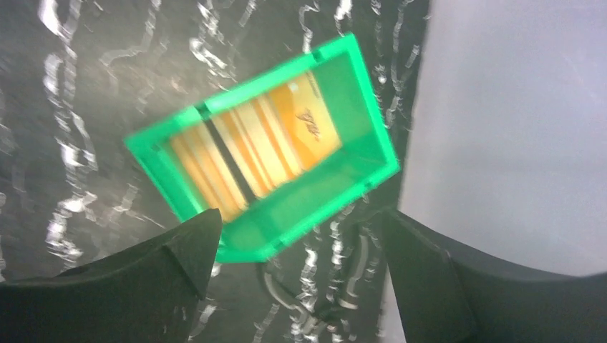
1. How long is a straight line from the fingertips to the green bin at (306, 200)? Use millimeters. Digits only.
119
